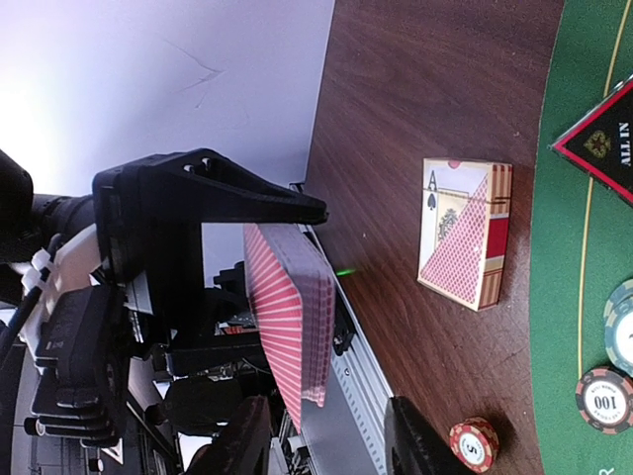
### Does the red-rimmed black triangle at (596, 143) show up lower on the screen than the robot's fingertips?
No.

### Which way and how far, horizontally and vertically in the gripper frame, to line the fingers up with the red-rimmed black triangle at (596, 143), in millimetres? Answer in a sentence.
Aligning the claw with the red-rimmed black triangle at (596, 143) in the gripper frame takes 122 millimetres to the right and 80 millimetres up.

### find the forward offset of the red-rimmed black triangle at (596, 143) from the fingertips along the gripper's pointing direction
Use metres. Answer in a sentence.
Along the tool axis, the red-rimmed black triangle at (596, 143) sits beyond the tool tip by 0.057 metres.

